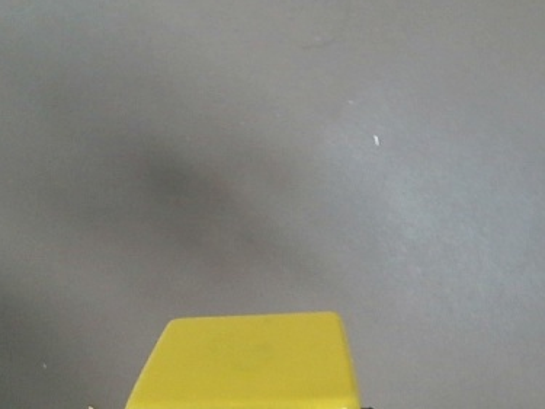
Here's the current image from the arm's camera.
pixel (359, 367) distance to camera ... 0.38 meters.
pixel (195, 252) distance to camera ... 0.39 meters.
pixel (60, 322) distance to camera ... 0.40 meters.
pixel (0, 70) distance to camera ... 0.39 meters.
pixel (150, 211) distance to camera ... 0.39 meters.
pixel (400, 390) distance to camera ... 0.38 meters.
